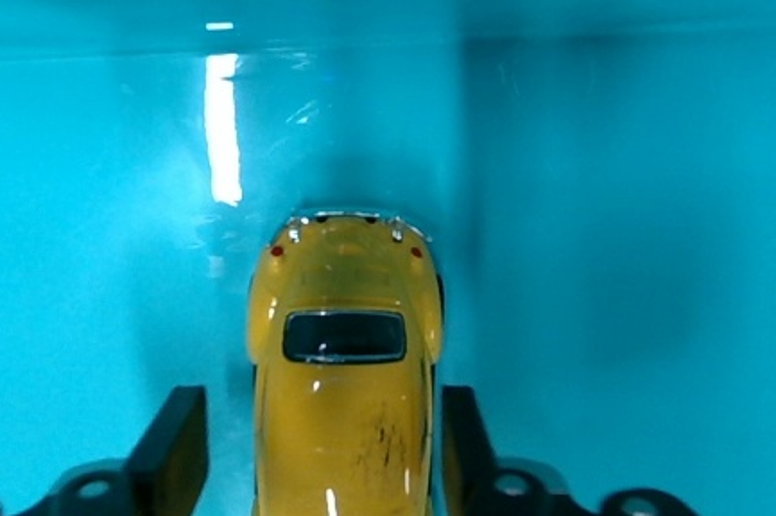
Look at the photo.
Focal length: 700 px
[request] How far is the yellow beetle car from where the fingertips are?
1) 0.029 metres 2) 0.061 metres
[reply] 1
